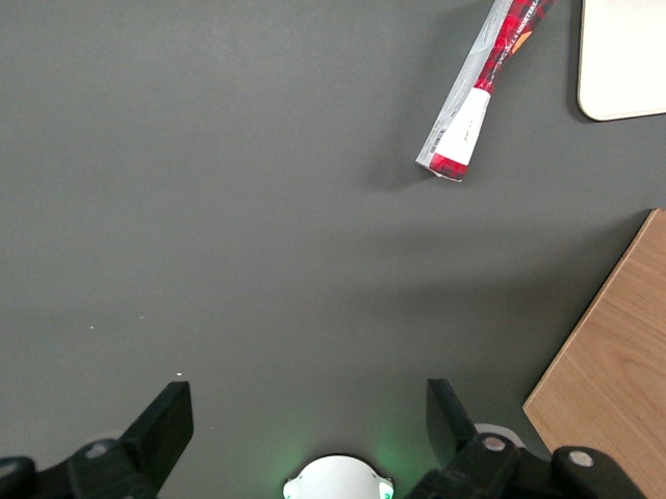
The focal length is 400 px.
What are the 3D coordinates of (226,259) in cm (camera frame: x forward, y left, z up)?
(57.2, 15.5, -0.6)

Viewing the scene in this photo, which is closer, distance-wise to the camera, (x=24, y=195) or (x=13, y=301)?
(x=24, y=195)

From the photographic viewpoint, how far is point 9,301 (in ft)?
1.97

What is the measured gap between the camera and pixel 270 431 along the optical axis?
2.171 feet

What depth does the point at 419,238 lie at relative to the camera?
0.56m

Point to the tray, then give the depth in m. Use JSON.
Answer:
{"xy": [624, 62], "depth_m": 0.487}

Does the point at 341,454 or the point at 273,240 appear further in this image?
the point at 341,454

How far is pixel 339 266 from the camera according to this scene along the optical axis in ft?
1.88

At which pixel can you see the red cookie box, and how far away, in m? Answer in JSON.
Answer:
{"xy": [484, 89], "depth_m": 0.401}

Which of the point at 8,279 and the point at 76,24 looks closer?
the point at 76,24

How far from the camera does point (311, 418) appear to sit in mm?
652

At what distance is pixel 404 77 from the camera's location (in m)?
0.50

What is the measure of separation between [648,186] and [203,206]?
59.6cm

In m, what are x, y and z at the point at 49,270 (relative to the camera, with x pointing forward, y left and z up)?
(0.584, 0.417, -0.023)

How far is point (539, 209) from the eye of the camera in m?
0.54

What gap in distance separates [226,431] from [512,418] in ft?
1.53

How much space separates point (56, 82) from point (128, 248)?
8.91 inches

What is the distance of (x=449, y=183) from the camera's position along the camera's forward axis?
53.5cm

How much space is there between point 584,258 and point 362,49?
41.2cm

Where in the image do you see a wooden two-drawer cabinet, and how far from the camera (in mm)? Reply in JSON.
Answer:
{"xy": [613, 364], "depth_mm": 494}
